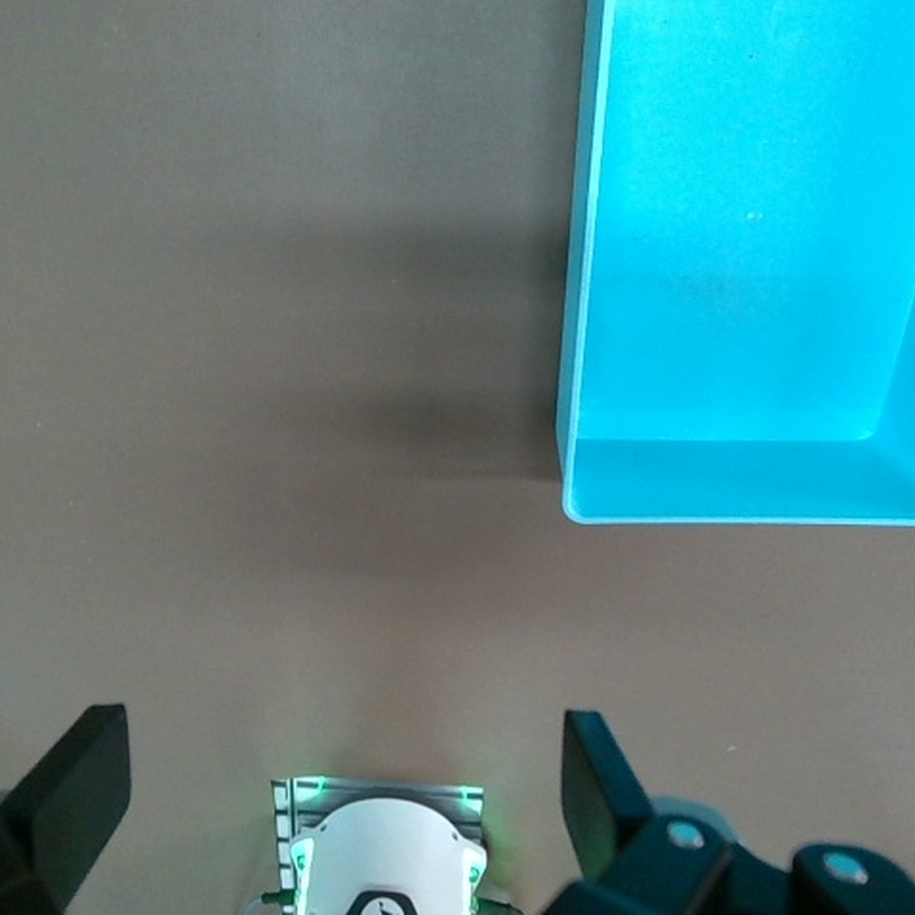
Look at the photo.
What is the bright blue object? It is an open, empty plastic bin.
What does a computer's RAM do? Temporarily stores data in use
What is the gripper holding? The gripper isn't holding anything.
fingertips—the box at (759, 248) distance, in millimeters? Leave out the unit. 420
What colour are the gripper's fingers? The gripper's fingers are black.
